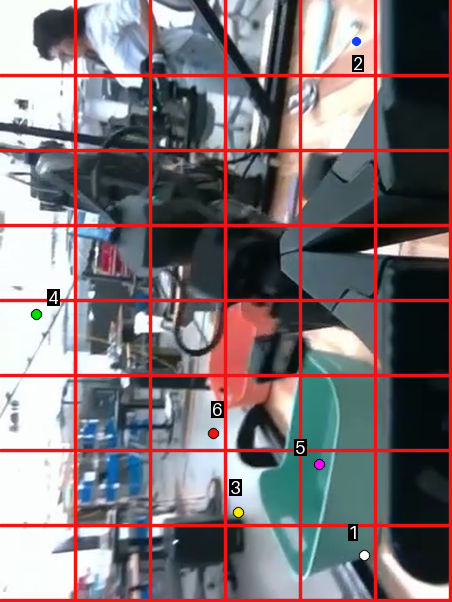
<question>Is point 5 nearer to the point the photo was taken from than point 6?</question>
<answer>yes</answer>
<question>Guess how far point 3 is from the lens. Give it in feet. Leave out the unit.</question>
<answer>11.2</answer>
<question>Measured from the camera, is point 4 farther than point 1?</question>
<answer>yes</answer>
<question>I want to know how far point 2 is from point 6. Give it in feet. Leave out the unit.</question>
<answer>13.6</answer>
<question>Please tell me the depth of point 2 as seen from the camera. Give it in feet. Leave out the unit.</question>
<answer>1.6</answer>
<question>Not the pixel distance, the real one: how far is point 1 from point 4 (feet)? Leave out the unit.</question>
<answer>15.7</answer>
